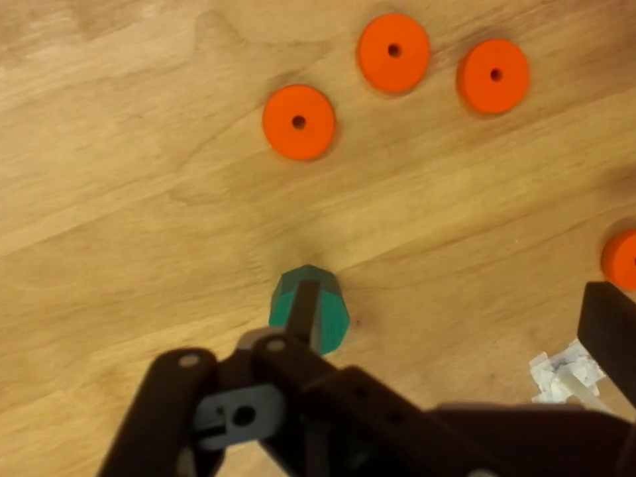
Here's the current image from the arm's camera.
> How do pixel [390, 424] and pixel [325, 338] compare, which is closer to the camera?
Pretty sure it's pixel [390, 424].
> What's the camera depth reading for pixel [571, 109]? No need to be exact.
It's about 0.26 m away.
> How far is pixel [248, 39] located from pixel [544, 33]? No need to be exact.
0.16 m or so.
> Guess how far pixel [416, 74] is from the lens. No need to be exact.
The depth is 0.24 m.
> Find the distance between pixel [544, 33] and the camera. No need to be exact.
Close to 0.25 m.
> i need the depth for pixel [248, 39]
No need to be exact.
Roughly 0.25 m from the viewpoint.
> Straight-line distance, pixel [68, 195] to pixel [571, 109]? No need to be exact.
My estimate is 0.27 m.
